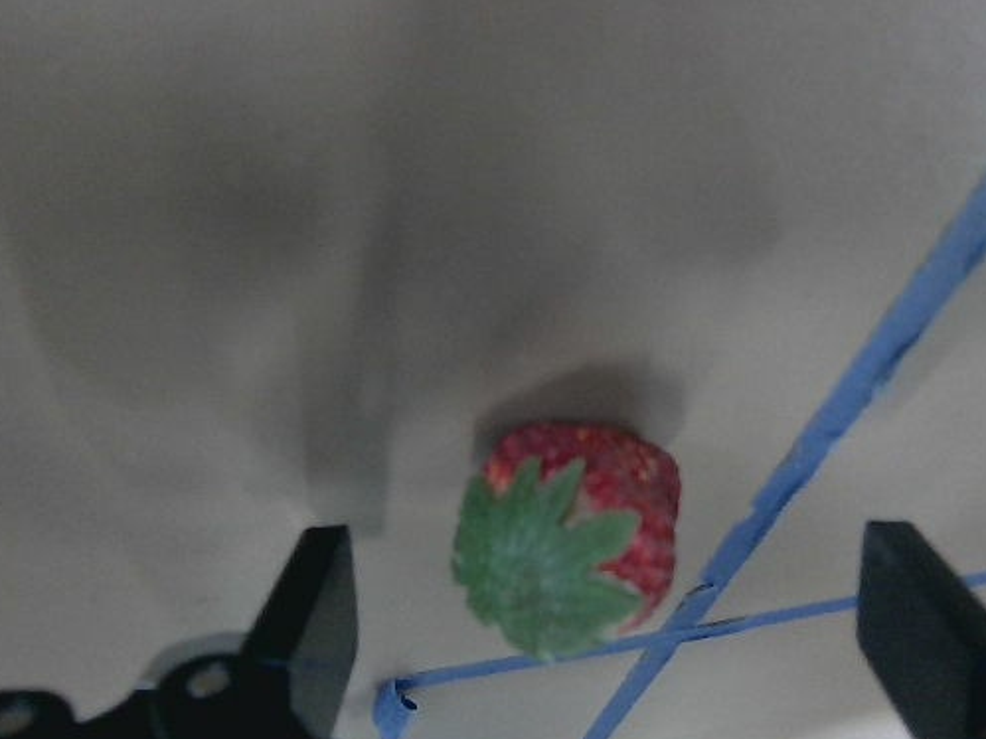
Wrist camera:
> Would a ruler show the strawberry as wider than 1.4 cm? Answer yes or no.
yes
